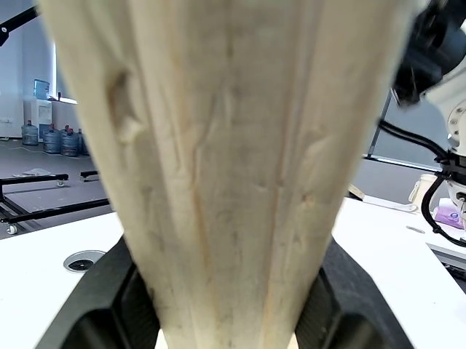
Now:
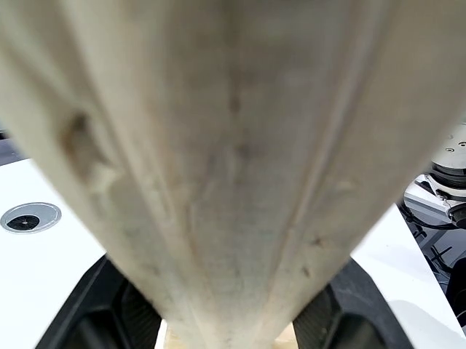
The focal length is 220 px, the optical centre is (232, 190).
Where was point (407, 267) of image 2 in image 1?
[462, 328]
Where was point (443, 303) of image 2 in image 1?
out of view
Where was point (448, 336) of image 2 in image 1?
out of view
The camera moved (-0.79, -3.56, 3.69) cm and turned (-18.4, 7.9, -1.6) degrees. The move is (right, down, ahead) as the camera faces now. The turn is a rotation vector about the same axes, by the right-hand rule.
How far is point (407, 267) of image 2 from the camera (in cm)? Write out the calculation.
Match in image 1: (462, 328)
Lens distortion: too large to triangulate
Depth by eye ≈ 37.9 cm
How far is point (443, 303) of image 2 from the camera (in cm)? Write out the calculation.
Match in image 1: out of view, so can't triangulate
Depth by eye ≈ 33.3 cm
